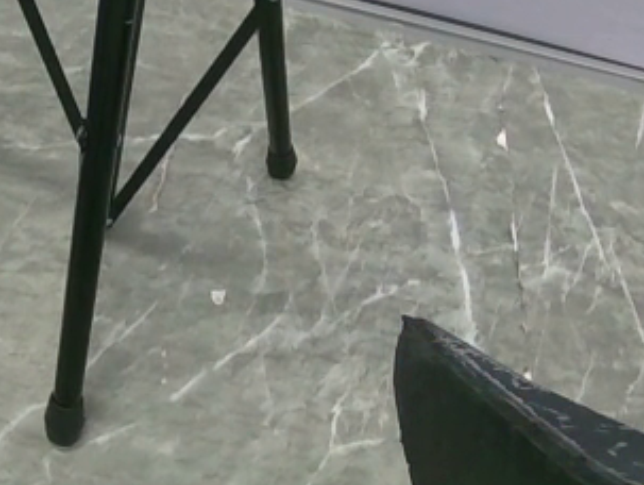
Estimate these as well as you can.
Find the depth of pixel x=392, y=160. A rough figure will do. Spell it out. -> Five hundred sixty millimetres
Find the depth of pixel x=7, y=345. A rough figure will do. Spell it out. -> Four hundred one millimetres
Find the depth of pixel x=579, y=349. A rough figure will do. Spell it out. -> Five hundred eight millimetres
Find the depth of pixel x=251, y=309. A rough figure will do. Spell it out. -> Four hundred fifty-eight millimetres
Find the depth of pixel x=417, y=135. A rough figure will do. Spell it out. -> Five hundred eighty-one millimetres
